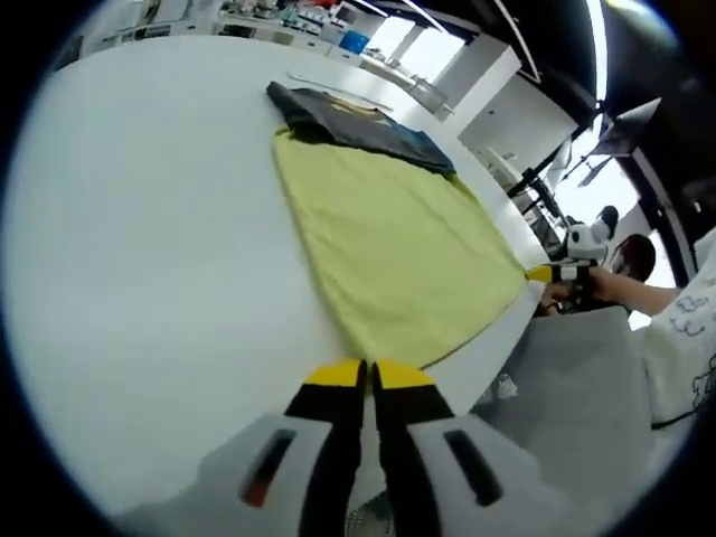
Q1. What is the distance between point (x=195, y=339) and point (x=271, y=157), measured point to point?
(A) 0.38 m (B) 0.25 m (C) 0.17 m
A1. C

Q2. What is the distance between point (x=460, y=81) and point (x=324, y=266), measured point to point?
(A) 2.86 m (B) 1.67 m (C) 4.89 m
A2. C

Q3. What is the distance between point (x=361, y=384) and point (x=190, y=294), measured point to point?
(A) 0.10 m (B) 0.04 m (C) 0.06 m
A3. A

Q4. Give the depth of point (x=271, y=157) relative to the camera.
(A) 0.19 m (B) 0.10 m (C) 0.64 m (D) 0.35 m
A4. A

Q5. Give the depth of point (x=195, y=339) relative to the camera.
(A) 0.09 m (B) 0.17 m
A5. A

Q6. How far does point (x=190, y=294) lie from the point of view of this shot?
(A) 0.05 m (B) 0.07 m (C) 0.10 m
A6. C

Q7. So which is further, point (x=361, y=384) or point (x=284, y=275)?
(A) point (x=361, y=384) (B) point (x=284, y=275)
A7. B

